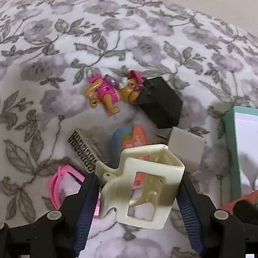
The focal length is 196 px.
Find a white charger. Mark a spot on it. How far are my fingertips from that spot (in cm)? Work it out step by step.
Where the fingertips would meet: at (135, 179), depth: about 13.1 cm
White charger: at (186, 148), depth: about 20.9 cm
Forward = object depth - fingertip depth = 20.9 - 13.1 = 7.8 cm
Right of the fingertips: about 5.5 cm
Down from the fingertips: about -1.3 cm
Distance = sqrt(forward^2 + right^2 + down^2) = sqrt(7.8^2 + 5.5^2 + (-1.3)^2) = 9.6 cm
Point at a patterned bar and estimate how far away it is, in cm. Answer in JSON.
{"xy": [85, 152], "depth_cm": 19.9}
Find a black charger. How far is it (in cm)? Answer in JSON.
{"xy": [162, 100], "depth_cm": 20.8}
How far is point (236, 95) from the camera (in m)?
0.285
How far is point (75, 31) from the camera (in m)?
0.302
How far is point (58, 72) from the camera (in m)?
0.258
